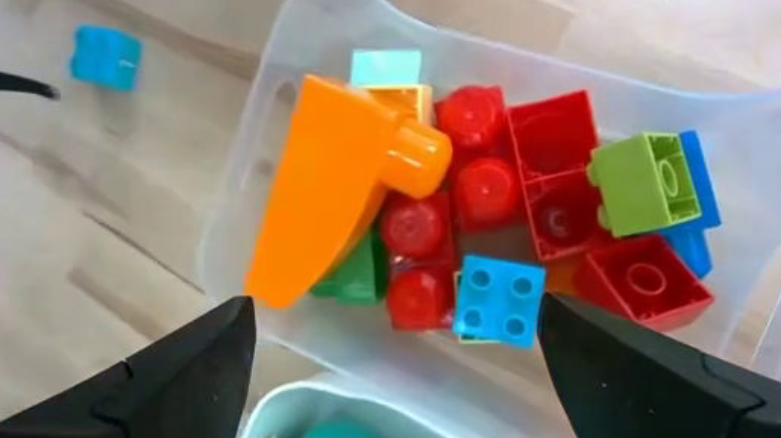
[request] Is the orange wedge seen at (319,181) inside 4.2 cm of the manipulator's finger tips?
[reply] no
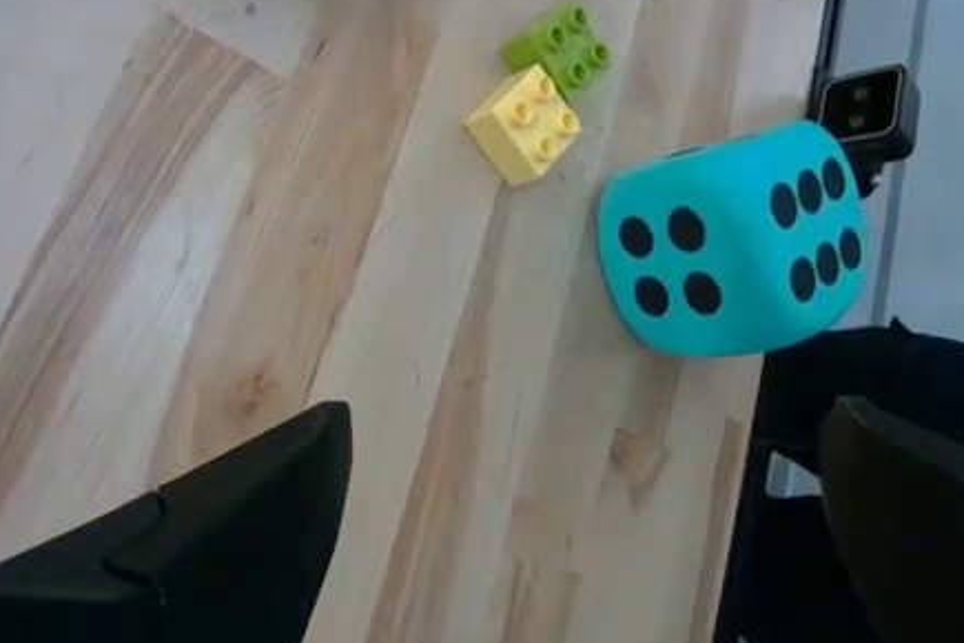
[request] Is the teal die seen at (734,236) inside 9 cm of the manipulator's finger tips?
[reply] no
